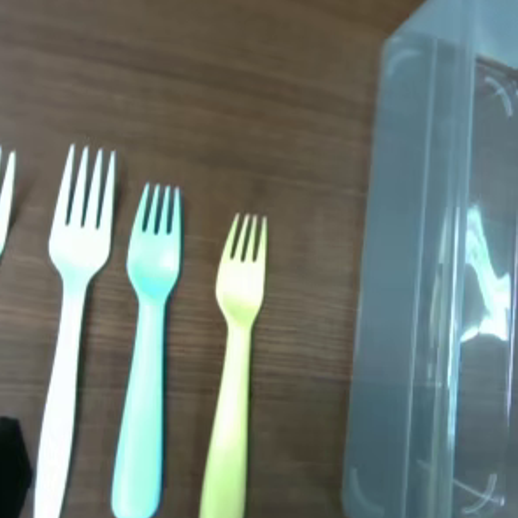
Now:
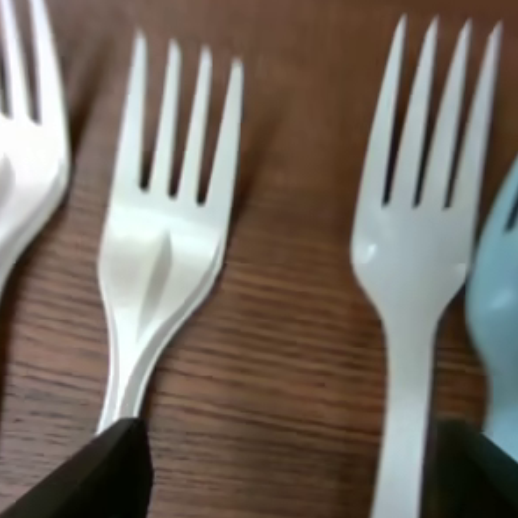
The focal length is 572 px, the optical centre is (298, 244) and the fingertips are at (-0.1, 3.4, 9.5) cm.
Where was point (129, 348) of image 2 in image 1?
out of view
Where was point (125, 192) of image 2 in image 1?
out of view
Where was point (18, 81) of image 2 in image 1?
out of view
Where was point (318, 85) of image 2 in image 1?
[50, 167]
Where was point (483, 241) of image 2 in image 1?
[132, 235]
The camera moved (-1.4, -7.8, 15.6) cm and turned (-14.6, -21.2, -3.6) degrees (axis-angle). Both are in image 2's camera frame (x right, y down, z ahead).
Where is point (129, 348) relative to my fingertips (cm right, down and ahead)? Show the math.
In image 1: out of view, so can't triangulate
Estimated depth ≈ 12.5 cm
Right of the camera = (x - centre x) · depth / focal length = (129 - 298) · 12.5 / 572 = -3.7 cm
Down from the camera = (y - centre y) · depth / focal length = (348 - 244) · 12.5 / 572 = 2.3 cm
Offset = (right, down, depth) - fingertips = (-3.7, 2.3, 12.5) - (-0.1, 3.4, 9.5) = (-3.6, -1.1, 3.0) cm
Between the fingers? no
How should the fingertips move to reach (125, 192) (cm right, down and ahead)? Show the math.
In image 1: out of view, so can't triangulate
Estimated depth ≈ 12.4 cm
Right of the camera = (x - centre x) · depth / focal length = (125 - 298) · 12.4 / 572 = -3.8 cm
Down from the camera = (y - centre y) · depth / focal length = (192 - 244) · 12.4 / 572 = -1.1 cm
Offset = (right, down, depth) - fingertips = (-3.8, -1.1, 12.4) - (-0.1, 3.4, 9.5) = (-3.7, -4.5, 2.9) cm
Between the fingers? no
